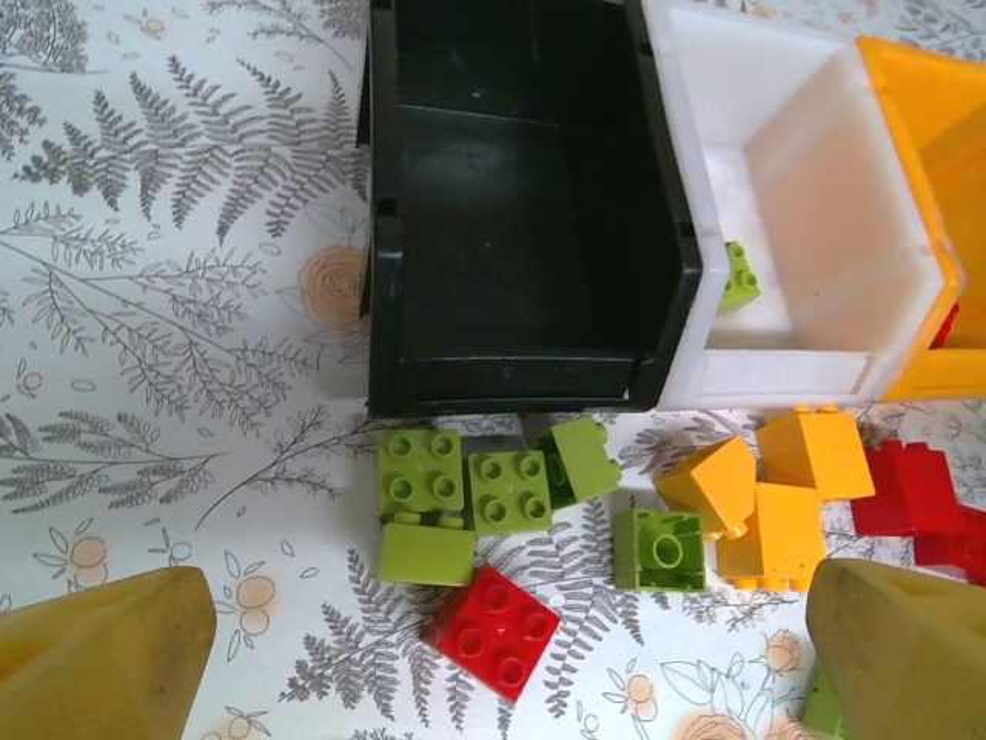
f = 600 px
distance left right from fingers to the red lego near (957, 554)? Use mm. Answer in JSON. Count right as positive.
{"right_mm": 218}

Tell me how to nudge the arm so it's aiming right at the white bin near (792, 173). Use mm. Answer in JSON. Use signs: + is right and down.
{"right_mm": 158, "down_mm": -27}

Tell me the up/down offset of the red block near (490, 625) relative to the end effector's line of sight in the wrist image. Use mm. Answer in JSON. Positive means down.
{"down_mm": 91}

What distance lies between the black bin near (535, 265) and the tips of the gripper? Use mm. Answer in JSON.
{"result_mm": 217}

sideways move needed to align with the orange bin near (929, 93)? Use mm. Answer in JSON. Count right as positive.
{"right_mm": 236}

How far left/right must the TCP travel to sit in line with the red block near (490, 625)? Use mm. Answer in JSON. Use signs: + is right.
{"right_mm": -5}

